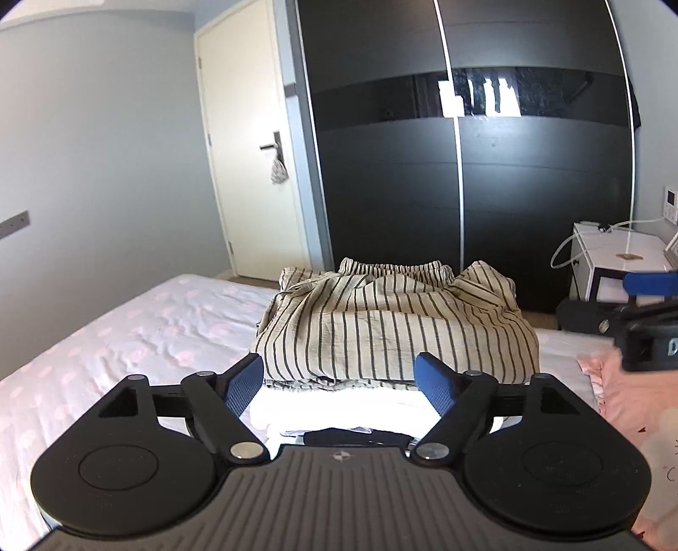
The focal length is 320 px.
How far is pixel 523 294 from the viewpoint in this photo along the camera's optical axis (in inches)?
53.02

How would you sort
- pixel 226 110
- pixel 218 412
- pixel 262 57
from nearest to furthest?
pixel 218 412
pixel 262 57
pixel 226 110

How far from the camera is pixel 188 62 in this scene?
1.626 meters

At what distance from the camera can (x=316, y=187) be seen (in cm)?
165.0

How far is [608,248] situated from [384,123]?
1.101 meters

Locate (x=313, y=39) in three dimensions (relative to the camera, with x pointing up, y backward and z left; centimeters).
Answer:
(129.3, -128.1, 15.0)

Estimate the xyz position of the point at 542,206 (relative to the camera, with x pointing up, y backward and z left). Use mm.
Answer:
(337, -1125, -864)

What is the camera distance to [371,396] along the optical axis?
23.5 cm

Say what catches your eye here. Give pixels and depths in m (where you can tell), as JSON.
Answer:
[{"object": "striped trousers", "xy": [394, 331], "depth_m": 0.233}, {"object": "elastic waistband", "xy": [394, 269]}, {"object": "white folded cloth", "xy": [339, 409], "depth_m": 0.248}, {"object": "bed", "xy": [127, 335], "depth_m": 0.832}]

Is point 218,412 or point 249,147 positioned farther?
point 249,147

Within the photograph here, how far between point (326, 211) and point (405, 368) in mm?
1565

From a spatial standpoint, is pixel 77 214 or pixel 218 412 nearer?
pixel 218 412

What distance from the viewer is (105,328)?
0.892 metres

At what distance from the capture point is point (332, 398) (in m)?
0.247

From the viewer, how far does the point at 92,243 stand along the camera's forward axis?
139.6 centimetres

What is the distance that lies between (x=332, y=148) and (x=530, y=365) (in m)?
1.532

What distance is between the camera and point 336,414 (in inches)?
9.90

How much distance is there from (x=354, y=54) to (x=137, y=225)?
1.583 metres
